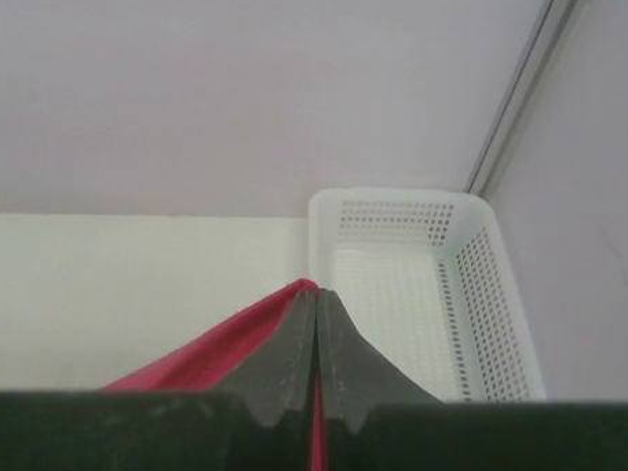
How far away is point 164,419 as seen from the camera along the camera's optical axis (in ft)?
0.109

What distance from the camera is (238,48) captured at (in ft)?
2.009

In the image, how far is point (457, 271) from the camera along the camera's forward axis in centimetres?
81.0

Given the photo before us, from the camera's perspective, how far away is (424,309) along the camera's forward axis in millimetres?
781

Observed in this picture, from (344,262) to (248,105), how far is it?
280 mm

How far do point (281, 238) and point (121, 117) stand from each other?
290mm

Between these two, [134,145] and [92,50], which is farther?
[134,145]

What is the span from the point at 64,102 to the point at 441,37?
0.460 metres

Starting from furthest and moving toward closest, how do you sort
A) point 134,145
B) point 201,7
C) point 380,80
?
point 134,145 > point 380,80 > point 201,7

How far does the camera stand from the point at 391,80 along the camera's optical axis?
654 mm

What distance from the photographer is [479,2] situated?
574 mm

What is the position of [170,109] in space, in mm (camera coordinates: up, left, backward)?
(159, 181, -679)

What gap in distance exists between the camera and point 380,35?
0.603 m

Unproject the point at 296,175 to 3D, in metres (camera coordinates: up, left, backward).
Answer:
(0.087, 0.025, -0.783)

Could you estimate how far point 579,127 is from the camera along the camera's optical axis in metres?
0.557

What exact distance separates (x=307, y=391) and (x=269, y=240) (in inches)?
29.67

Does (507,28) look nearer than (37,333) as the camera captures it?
Yes
